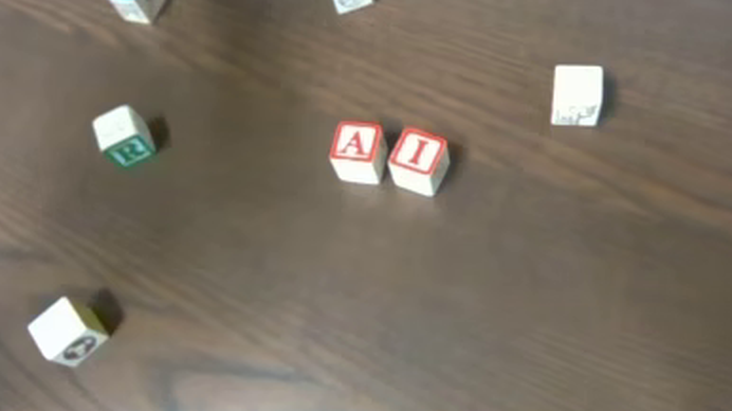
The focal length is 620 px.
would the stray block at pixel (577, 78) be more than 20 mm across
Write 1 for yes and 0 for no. 1
